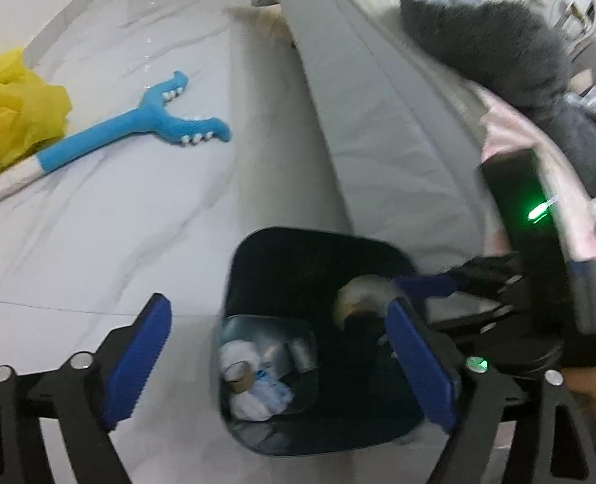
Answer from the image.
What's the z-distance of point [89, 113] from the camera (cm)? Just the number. 60.8
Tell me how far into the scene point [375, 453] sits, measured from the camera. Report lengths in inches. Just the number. 12.7
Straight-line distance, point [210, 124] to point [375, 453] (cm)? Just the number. 72.4
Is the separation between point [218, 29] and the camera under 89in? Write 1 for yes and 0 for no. 1
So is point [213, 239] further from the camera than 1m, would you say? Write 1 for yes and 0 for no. 0
